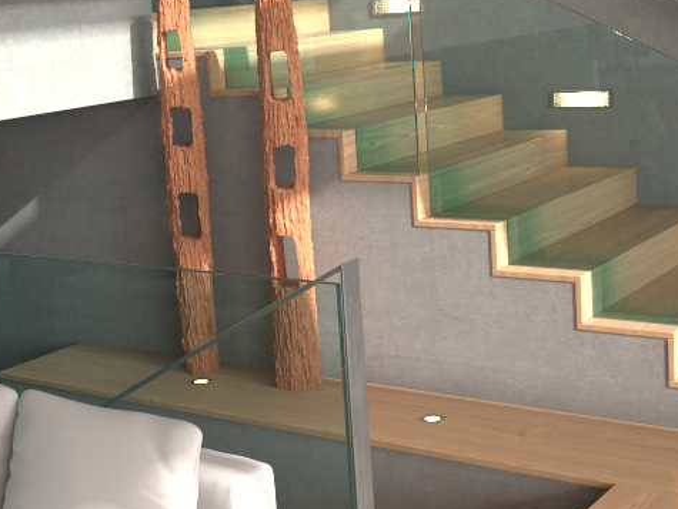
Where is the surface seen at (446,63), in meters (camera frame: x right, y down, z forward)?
(0.40, -0.73, 4.82)

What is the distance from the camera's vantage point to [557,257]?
474 cm

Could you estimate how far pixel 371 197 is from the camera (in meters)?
5.02

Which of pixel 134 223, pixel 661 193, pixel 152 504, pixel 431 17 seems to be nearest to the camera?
pixel 152 504

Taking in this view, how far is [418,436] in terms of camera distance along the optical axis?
15.0ft

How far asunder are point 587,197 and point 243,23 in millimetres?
1640

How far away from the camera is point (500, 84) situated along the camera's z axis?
4.72 meters

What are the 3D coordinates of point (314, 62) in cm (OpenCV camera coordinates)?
(-10, -79, 514)

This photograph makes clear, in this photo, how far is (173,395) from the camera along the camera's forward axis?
119 inches

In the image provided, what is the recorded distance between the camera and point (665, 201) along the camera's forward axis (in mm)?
4476

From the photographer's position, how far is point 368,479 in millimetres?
3039

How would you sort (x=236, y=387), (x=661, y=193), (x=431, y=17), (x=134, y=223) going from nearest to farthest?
(x=236, y=387) → (x=661, y=193) → (x=431, y=17) → (x=134, y=223)

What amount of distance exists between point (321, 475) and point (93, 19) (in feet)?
9.58

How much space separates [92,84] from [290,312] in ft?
8.84

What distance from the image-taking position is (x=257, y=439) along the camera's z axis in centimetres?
290

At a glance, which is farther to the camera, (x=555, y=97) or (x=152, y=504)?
(x=555, y=97)

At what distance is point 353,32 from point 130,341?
91.1 inches

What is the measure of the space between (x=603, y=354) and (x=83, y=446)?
108 inches

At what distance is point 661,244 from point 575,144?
0.46m

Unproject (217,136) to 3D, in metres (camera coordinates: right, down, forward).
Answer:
(-0.52, -0.51, 5.38)

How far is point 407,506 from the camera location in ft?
14.9
